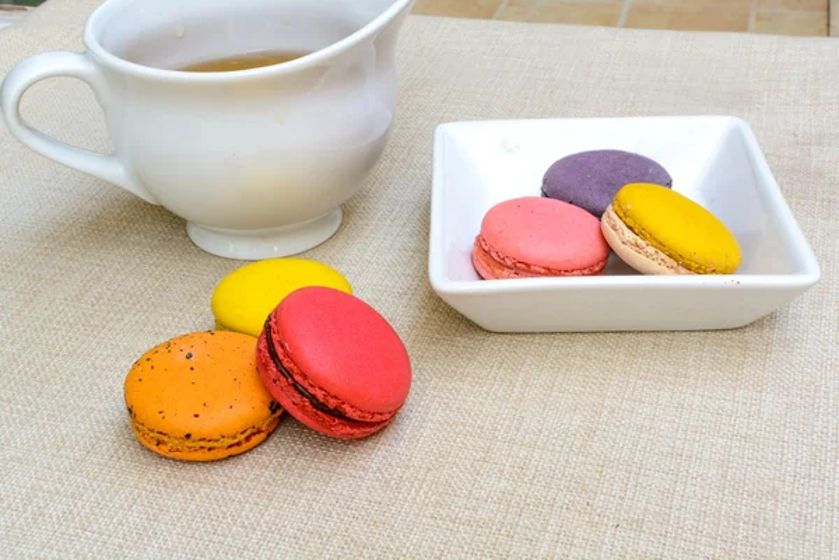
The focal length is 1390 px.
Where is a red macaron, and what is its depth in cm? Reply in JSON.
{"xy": [333, 363], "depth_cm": 38.5}
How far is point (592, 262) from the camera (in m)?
0.432
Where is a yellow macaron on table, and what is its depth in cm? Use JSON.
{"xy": [266, 290], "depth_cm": 43.0}
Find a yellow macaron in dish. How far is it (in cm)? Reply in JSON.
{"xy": [667, 233], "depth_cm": 42.1}
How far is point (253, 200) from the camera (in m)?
0.452
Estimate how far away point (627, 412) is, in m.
0.408
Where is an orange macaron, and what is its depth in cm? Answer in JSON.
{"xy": [200, 396], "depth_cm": 39.1}
